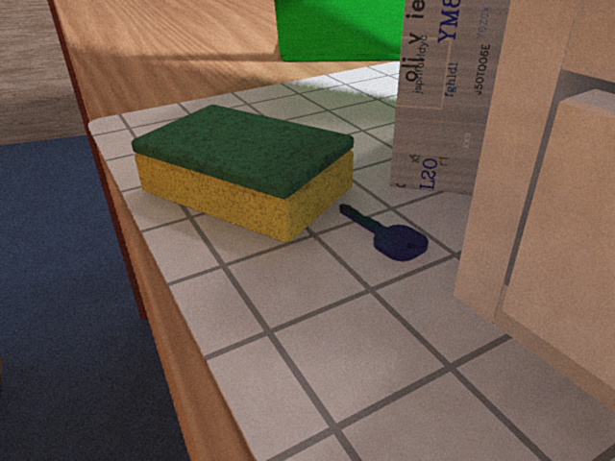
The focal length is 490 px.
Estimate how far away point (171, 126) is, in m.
0.233
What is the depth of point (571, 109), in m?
0.102
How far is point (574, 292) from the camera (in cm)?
11.5
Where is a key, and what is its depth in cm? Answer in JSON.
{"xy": [390, 236], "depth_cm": 19.6}
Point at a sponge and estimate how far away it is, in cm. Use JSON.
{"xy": [247, 168], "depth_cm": 19.5}
